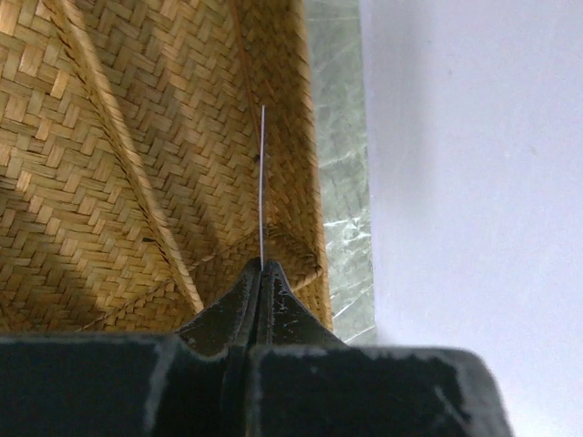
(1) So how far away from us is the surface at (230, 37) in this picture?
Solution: Depth: 20.5 centimeters.
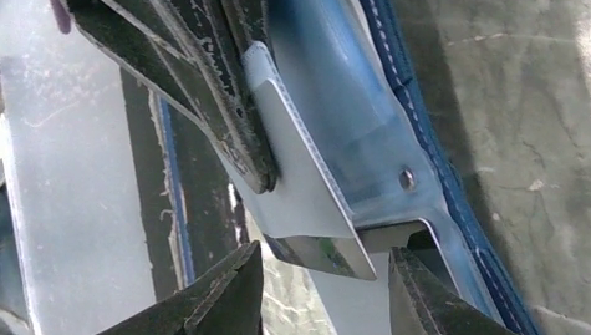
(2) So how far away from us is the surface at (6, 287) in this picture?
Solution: Depth: 97.4 centimeters.
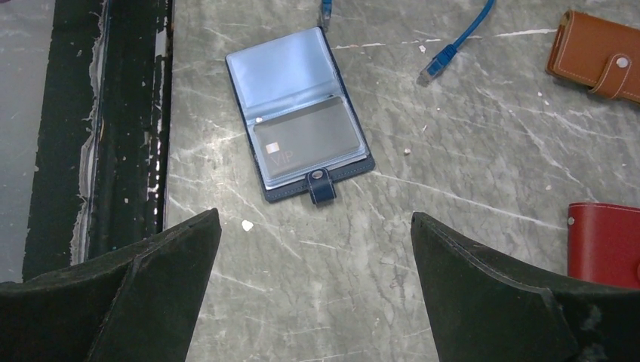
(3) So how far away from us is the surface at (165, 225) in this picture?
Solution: Depth: 29.3 centimeters.
